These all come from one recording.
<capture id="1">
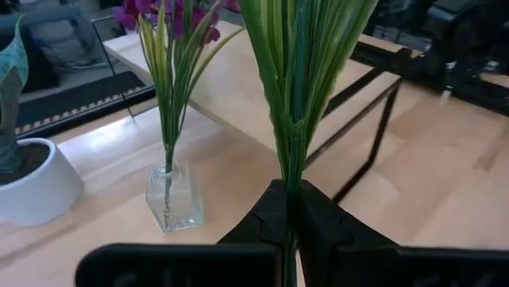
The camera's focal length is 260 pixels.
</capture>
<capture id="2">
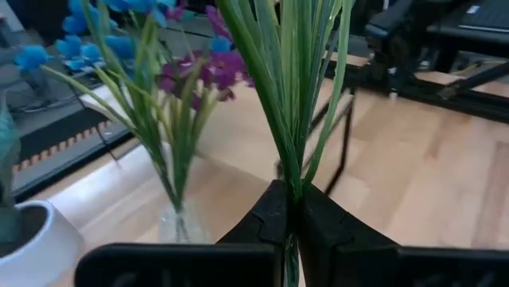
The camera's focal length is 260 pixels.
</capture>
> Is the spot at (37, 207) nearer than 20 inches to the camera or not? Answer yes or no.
Yes
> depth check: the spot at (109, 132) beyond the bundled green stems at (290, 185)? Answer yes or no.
Yes
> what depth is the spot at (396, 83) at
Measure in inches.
Approx. 25 inches
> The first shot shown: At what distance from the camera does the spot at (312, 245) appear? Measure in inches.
Approx. 3 inches
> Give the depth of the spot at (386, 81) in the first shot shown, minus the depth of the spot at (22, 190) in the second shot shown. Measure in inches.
-6 inches
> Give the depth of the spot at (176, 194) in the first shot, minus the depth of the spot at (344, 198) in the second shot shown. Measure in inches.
-5 inches
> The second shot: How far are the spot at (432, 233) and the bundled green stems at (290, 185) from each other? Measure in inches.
Approx. 15 inches
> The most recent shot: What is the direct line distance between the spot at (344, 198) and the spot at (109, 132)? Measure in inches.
Approx. 20 inches
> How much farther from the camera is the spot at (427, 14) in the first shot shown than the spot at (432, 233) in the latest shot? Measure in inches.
6 inches
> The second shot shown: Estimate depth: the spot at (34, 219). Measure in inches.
Approx. 13 inches
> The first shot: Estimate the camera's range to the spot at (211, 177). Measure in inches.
Approx. 16 inches
